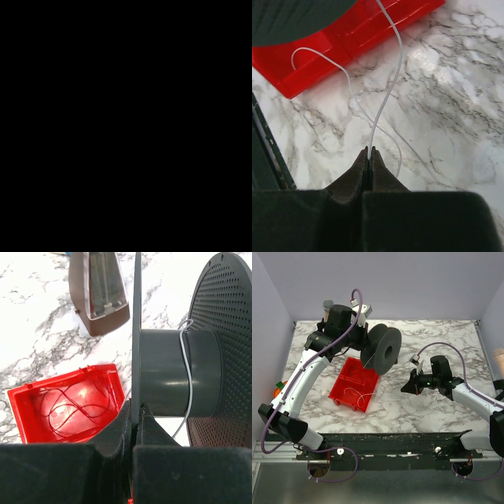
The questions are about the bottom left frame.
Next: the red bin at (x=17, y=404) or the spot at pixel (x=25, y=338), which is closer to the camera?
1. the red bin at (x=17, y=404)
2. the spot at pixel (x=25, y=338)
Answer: 1. the red bin at (x=17, y=404)
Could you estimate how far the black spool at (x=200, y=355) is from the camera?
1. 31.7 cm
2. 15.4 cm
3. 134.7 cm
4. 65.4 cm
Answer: 2. 15.4 cm
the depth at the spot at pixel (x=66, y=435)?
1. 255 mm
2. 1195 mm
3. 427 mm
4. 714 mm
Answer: 3. 427 mm
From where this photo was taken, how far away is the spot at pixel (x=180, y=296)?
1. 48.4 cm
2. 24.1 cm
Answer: 1. 48.4 cm
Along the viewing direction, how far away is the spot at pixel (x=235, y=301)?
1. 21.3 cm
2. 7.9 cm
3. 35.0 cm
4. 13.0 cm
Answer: 4. 13.0 cm
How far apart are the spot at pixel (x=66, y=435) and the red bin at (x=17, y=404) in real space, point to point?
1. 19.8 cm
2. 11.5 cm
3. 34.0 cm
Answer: 2. 11.5 cm
